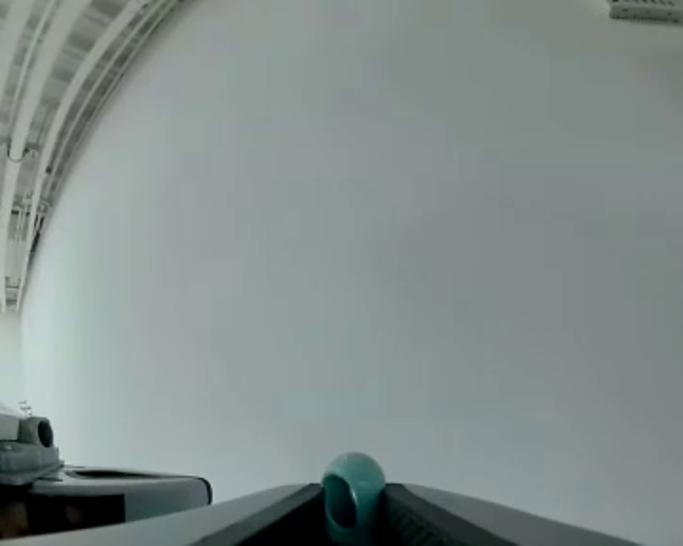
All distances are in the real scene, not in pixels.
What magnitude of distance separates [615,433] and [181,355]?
1.513 ft

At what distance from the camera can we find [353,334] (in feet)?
0.758

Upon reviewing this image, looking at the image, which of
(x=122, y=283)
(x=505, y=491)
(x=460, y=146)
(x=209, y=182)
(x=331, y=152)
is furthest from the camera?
(x=122, y=283)

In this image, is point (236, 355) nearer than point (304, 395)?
No

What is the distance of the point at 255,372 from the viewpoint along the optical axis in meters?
0.277

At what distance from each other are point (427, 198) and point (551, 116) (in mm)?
122

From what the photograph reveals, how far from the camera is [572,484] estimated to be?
0.123m

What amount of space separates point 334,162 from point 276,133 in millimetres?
108

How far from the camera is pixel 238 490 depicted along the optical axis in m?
0.260

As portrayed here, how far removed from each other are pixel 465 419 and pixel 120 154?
3.063ft

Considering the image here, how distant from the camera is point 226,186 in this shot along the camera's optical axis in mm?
364

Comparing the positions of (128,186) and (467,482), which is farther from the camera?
(128,186)

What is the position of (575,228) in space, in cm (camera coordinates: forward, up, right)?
(16.5, 3.8, 16.0)

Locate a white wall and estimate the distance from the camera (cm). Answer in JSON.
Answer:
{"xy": [479, 186], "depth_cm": 20.6}

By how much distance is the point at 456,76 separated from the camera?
23.6cm

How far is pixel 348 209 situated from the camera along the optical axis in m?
0.260

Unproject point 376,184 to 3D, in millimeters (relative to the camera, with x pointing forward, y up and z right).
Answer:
(251, 78, 30)

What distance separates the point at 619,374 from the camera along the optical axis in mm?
129
